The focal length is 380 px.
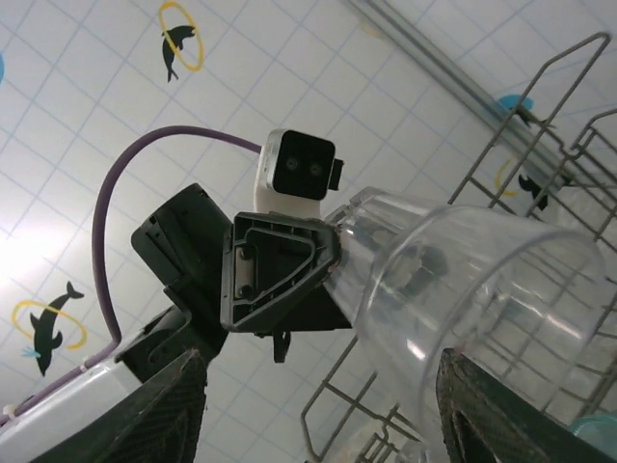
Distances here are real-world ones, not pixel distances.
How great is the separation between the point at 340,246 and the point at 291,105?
54.3 centimetres

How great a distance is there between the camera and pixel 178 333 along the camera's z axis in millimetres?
287

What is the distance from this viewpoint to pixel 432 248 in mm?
120

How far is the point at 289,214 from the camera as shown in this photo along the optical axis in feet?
0.825

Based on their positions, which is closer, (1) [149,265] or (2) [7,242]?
(1) [149,265]

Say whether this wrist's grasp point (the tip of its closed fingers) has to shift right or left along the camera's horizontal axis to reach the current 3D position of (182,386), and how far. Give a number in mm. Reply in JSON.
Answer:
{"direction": "left", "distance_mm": 30}

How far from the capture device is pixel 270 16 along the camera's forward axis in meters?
0.628

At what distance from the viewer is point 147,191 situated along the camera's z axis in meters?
0.661

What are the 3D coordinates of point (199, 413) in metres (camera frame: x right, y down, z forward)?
(-0.028, 0.044, 0.092)

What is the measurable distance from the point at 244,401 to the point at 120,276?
1.091 ft

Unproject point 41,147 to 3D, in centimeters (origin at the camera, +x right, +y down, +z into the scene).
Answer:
(-46.3, -14.5, 63.9)

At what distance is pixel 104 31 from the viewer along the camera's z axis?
0.616 meters

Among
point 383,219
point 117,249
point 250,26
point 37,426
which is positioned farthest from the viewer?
point 117,249

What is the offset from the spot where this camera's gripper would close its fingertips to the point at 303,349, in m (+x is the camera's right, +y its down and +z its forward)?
(-0.019, 0.189, 0.625)

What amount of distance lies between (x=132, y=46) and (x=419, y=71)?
0.490m

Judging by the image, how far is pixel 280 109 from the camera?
0.654 m

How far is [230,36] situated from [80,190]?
372mm

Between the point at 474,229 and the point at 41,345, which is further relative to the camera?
the point at 41,345

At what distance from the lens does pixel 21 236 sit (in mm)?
660

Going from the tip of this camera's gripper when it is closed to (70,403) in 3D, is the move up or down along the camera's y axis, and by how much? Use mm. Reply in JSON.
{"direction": "down", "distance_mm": 109}

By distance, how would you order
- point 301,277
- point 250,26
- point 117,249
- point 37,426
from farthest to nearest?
point 117,249 → point 250,26 → point 37,426 → point 301,277

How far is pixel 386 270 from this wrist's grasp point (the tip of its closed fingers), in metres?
0.047

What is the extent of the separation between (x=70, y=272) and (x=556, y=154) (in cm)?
88.9

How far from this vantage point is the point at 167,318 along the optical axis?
1.018 ft

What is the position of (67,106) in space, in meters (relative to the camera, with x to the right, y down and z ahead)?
(-0.415, -0.212, 0.631)

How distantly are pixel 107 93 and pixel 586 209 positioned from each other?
78.7 cm

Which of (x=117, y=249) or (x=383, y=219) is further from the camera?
(x=117, y=249)
